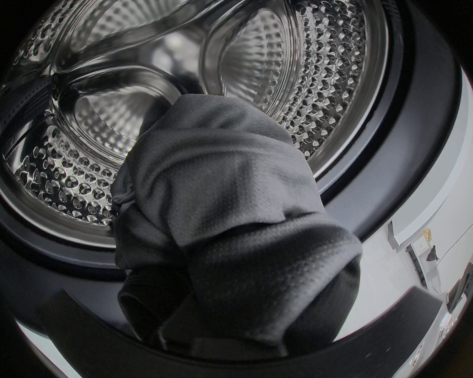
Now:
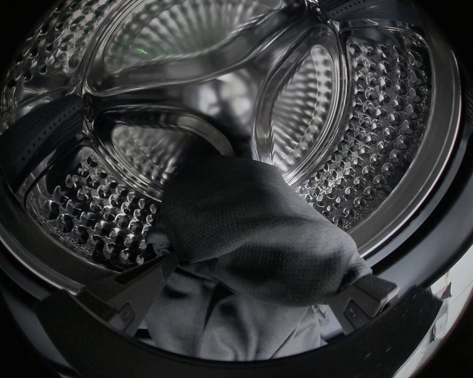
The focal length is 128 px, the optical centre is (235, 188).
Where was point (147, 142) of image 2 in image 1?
[107, 107]
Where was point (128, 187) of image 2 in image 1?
[91, 158]
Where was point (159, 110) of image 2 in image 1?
[117, 72]
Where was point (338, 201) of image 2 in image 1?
[300, 144]
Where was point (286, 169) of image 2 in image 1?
hidden
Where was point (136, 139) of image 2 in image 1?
[96, 106]
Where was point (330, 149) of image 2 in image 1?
[287, 100]
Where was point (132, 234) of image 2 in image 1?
[96, 200]
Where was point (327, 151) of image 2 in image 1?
[285, 103]
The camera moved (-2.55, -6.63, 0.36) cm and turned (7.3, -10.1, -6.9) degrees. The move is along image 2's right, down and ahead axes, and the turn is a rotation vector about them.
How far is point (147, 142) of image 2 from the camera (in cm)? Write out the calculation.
Match in image 1: (107, 107)
Lens distortion: too large to triangulate
Estimated depth ~ 19.1 cm
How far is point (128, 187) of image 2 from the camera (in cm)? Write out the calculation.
Match in image 1: (91, 158)
Lens distortion: too large to triangulate
Estimated depth ~ 21.5 cm
